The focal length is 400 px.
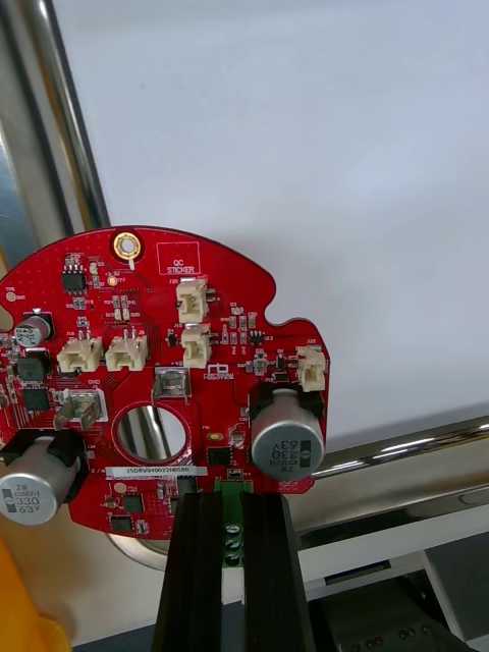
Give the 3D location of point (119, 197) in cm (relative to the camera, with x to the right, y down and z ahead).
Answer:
(-4.2, -4.3, 14.4)

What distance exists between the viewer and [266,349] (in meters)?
0.100

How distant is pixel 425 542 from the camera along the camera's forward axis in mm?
238

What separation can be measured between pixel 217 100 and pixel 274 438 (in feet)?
0.379

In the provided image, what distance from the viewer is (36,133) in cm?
12.3

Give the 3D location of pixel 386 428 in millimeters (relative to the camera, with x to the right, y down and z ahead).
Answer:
(75, 56, 198)

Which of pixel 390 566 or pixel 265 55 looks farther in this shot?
pixel 390 566

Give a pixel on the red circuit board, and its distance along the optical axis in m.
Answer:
[152, 377], 0.103 m

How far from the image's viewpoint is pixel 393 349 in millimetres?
183

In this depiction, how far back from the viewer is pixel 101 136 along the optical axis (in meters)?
0.137

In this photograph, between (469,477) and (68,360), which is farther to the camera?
(469,477)

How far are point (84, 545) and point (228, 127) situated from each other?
0.656 feet

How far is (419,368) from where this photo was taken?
18.8 cm

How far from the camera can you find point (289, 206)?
0.155m

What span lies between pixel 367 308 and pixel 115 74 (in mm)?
131

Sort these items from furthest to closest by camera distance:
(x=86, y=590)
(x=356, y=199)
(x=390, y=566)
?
1. (x=390, y=566)
2. (x=86, y=590)
3. (x=356, y=199)

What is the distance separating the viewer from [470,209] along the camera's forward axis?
16.6 cm

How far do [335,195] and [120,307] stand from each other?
100 mm
